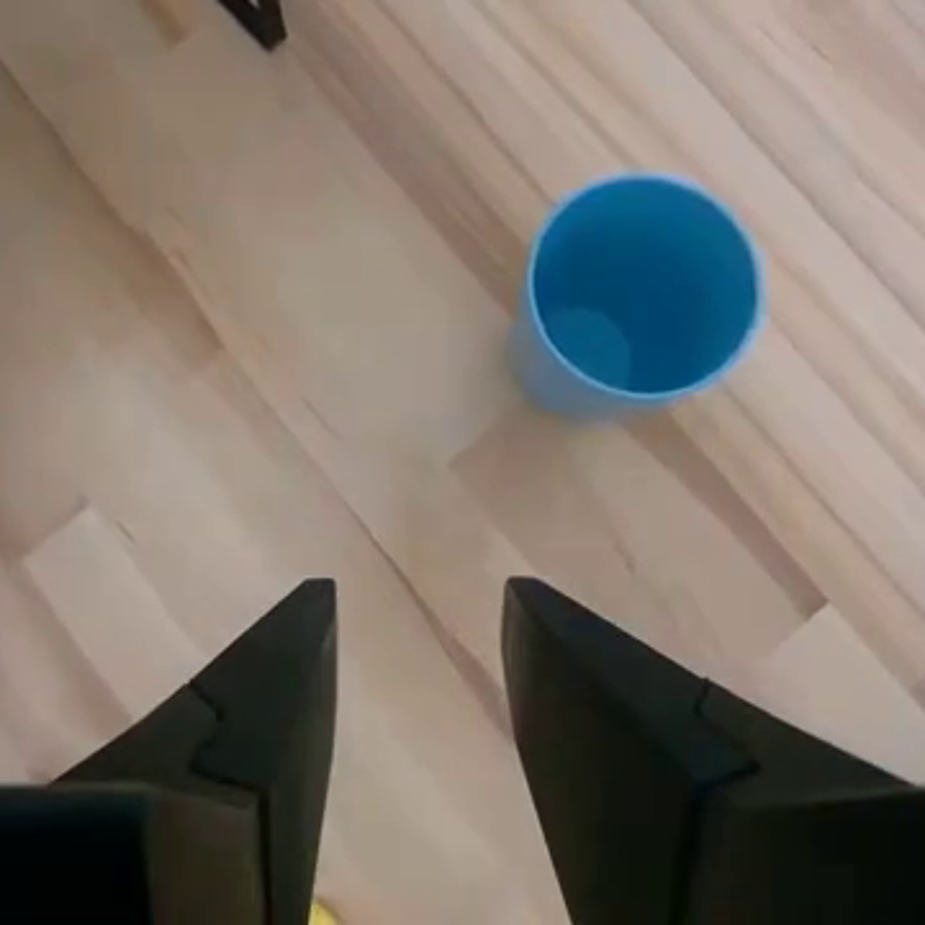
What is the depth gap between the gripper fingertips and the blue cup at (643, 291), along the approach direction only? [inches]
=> 10.1 inches.
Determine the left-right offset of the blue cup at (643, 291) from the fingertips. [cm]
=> Right: 11.1 centimetres.
